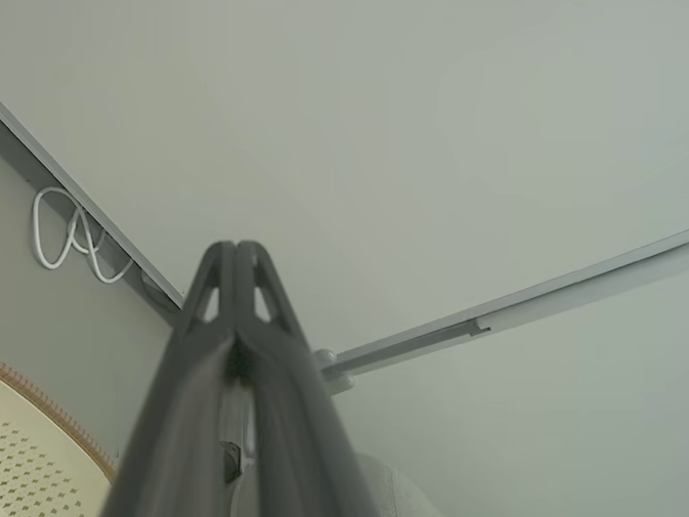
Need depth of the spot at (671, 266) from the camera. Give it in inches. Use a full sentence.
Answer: The spot at (671, 266) has a depth from the camera of 33.7 in.
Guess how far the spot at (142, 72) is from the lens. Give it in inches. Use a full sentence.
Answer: The photo places the spot at (142, 72) at a depth of 23.4 in.
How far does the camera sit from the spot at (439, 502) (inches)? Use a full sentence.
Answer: The spot at (439, 502) is at a depth of 50.7 in.
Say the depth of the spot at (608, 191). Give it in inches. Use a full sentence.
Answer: Looking through the camera, the spot at (608, 191) is about 30.3 in away.
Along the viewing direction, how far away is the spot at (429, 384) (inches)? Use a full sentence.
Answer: The spot at (429, 384) lies at roughly 40.3 in from the camera.
